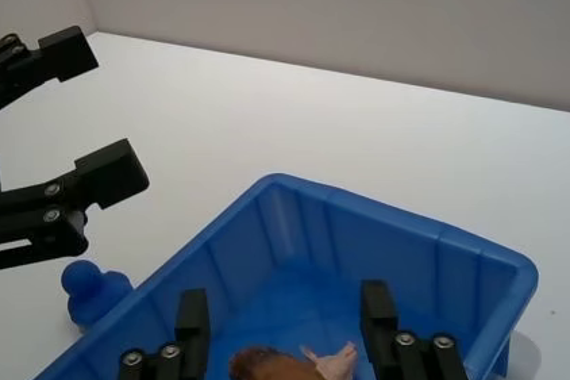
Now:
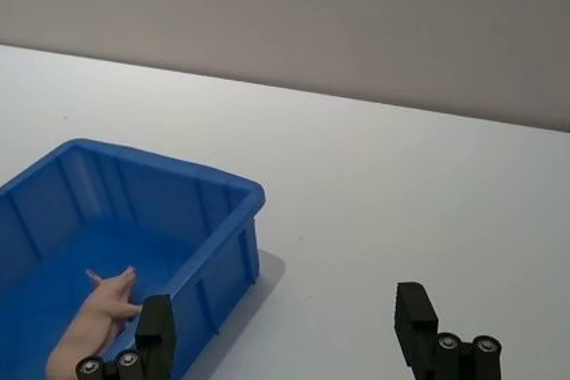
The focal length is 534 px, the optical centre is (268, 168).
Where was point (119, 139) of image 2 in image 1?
[301, 158]
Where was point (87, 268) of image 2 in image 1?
[289, 330]
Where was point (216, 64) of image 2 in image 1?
[404, 68]
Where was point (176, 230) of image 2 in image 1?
[392, 290]
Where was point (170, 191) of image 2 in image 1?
[395, 248]
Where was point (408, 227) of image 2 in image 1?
out of view
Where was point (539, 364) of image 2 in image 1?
out of view
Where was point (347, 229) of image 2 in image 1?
out of view
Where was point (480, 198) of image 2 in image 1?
out of view
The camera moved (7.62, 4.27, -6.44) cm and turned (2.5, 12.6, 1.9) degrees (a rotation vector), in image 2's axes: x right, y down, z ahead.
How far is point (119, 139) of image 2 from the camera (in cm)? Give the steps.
In image 1: (301, 158)
Lens distortion: small
With the camera's turn undone = (301, 158) rotated by (-2.5, -12.6, -1.9) degrees = (183, 182)
Parallax in x = 183 - 119 = 64 px
Pixels from centre = 183 - 268 = -85 px
Depth = (focal length * move right - pixels from centre * move ahead) / parallax = (534 * 7.62 - (-85) * (-6.44)) / 64 = (4069.08 - 547.4) / 64 = 3521.68 / 64 = 55.0 cm
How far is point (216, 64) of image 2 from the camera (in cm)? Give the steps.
In image 1: (404, 68)
Lens distortion: small
With the camera's turn undone = (404, 68) rotated by (-2.5, -12.6, -1.9) degrees = (280, 92)
Parallax in x = 280 - 216 = 64 px
Pixels from centre = 280 - 268 = 12 px
Depth = (focal length * move right - pixels from centre * move ahead) / parallax = (534 * 7.62 - 12 * (-6.44)) / 64 = (4069.08 - (-77.28)) / 64 = 4146.36 / 64 = 64.8 cm
